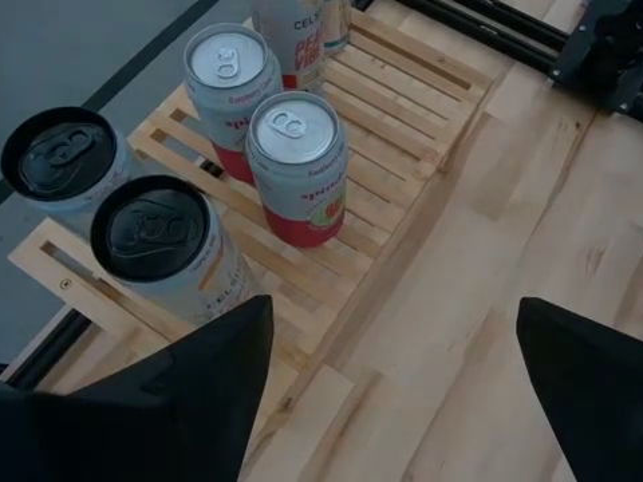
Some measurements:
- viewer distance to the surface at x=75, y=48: 1790 mm
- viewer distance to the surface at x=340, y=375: 485 mm
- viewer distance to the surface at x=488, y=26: 653 mm
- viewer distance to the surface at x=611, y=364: 68 mm
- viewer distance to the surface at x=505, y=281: 517 mm
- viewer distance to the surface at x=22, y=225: 1530 mm
